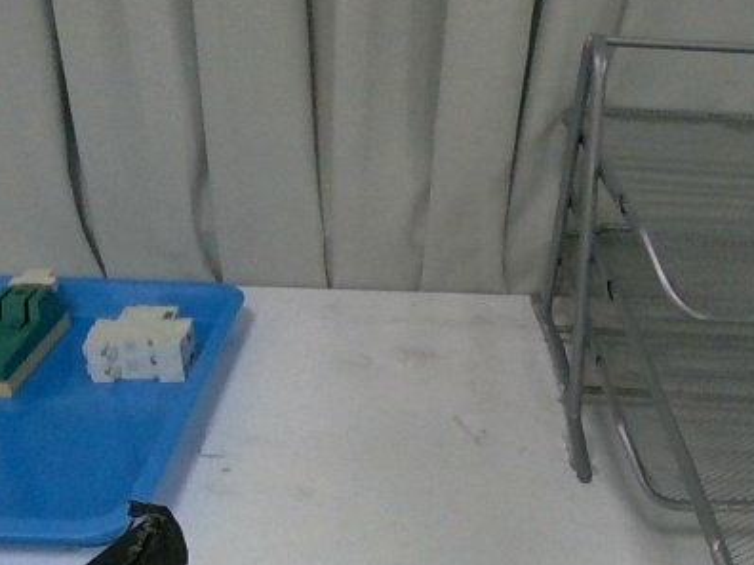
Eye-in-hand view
rack (x, y) ... column 579, row 276
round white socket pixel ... Not in frame
